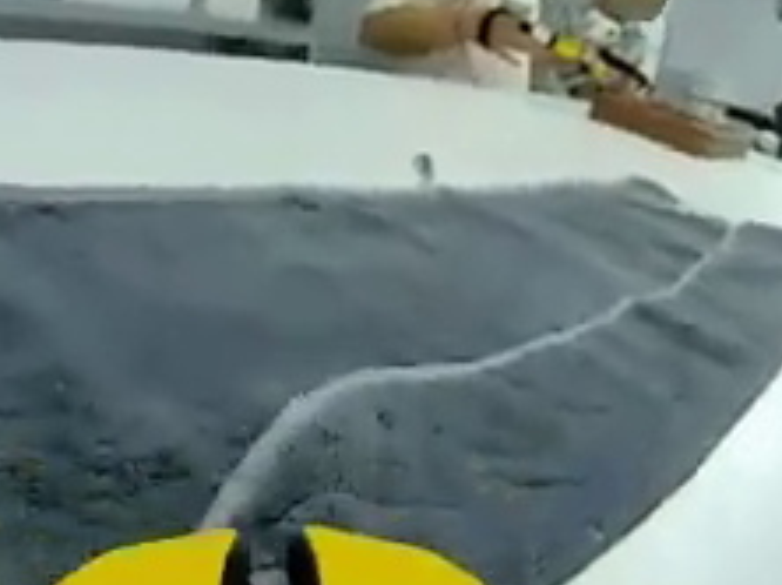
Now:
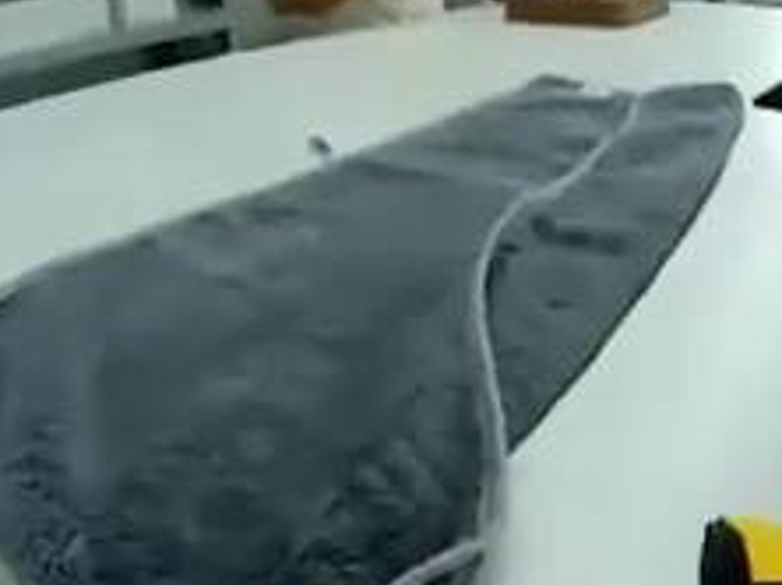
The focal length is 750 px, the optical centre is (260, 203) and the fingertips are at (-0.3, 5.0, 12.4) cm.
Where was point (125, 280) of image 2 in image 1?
[187, 232]
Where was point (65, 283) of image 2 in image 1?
[112, 211]
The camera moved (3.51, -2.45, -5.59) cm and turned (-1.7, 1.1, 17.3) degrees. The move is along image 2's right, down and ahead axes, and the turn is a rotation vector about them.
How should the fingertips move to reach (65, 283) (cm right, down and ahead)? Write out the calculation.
Same point in image 1: (112, 211)
Lens distortion: too large to triangulate
Estimated depth ≈ 36.3 cm
Right of the camera ≈ -9.7 cm
Down from the camera ≈ 4.0 cm
Offset = (right, down, depth) − fingertips = (-9.7, 4.0, 36.3) − (-0.3, 5.0, 12.4) = (-9.4, -1.0, 23.9) cm
Would the fingertips close on that exact spot? no
